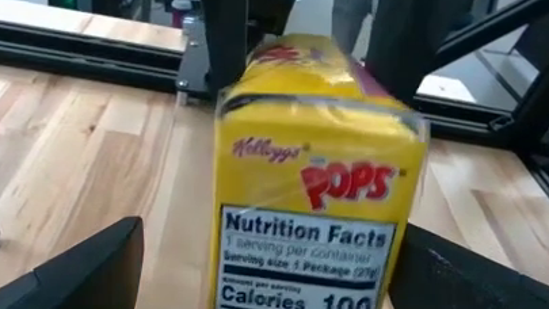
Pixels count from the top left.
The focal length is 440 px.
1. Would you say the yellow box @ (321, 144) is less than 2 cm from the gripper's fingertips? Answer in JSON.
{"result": false}
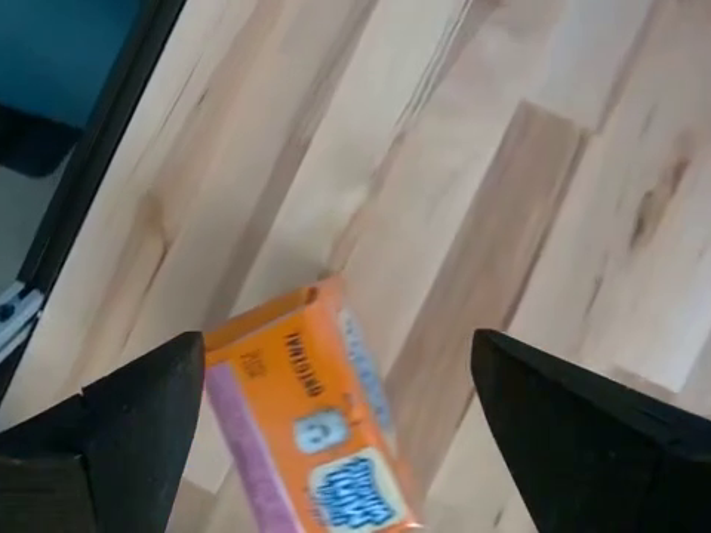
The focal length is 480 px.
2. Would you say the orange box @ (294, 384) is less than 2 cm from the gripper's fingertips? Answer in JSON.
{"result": false}
